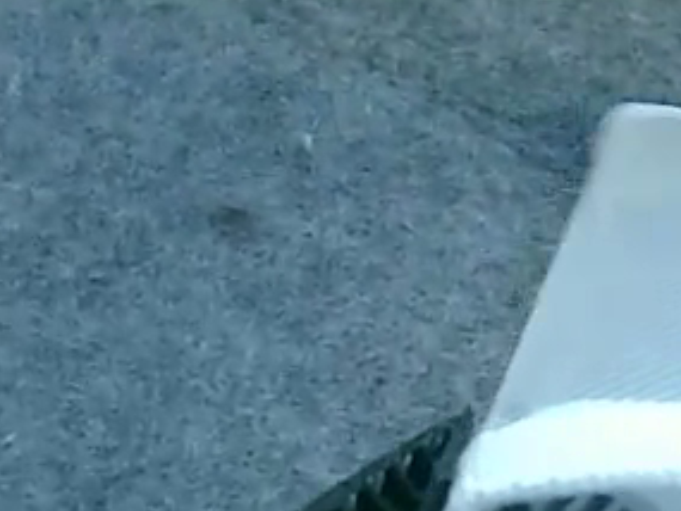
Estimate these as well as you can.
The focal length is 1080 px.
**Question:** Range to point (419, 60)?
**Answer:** ~30.5 centimeters

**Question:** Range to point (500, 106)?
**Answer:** ~29.6 centimeters

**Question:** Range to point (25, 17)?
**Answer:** ~32.8 centimeters

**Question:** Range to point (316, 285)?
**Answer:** ~29.1 centimeters

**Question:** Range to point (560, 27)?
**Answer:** ~30.0 centimeters

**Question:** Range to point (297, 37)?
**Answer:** ~31.3 centimeters

